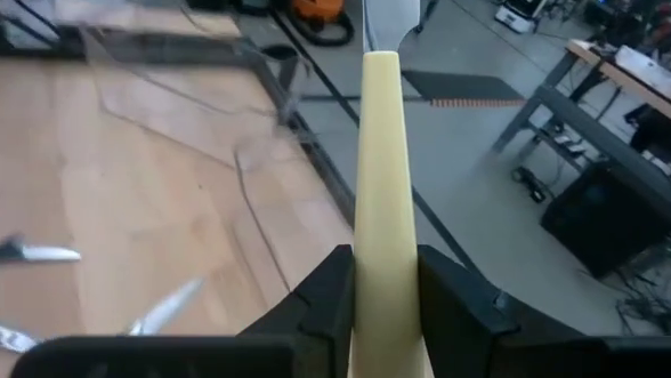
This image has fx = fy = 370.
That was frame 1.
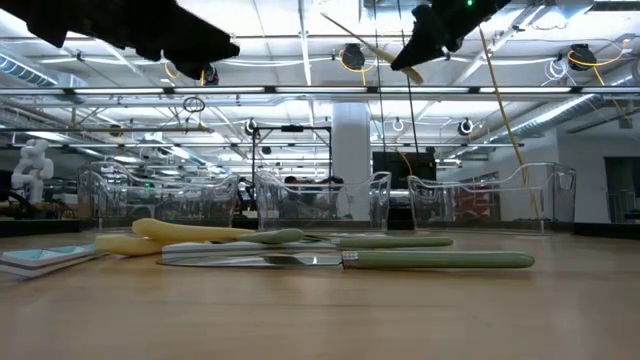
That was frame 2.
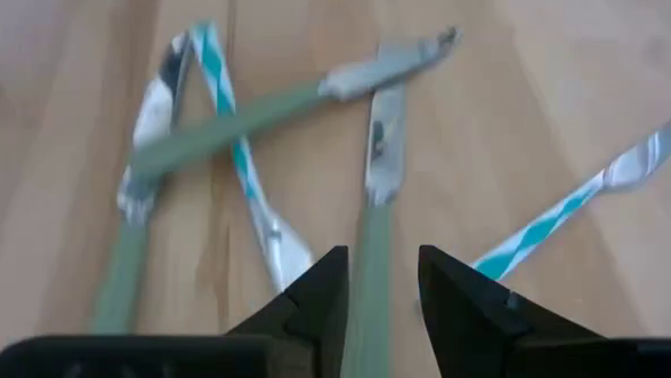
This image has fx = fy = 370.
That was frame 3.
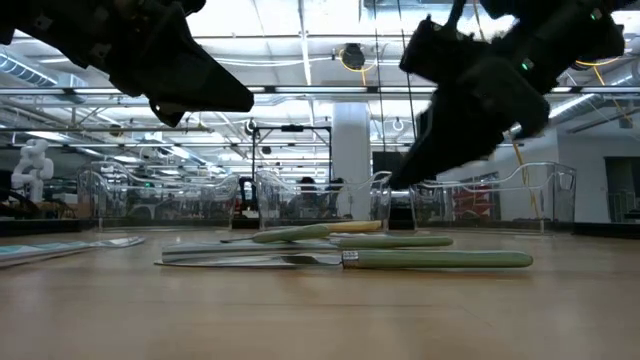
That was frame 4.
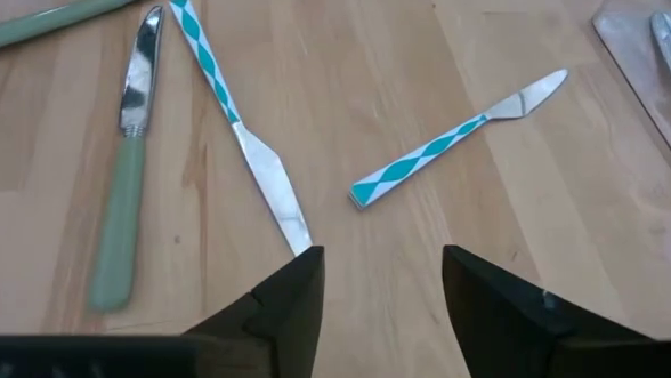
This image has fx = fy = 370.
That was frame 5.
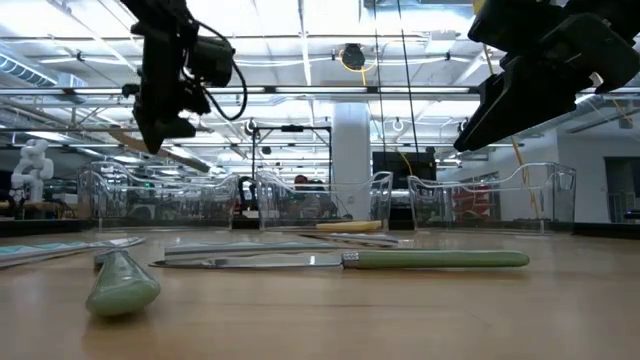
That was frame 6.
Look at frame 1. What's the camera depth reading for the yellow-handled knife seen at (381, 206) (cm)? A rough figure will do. 10 centimeters
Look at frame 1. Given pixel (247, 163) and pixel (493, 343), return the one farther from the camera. pixel (247, 163)
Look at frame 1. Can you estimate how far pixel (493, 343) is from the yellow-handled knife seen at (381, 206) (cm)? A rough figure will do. 5 centimeters
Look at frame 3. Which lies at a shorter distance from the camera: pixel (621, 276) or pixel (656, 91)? pixel (621, 276)
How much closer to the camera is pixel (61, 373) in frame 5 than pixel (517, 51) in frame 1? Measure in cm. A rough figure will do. 455 centimeters
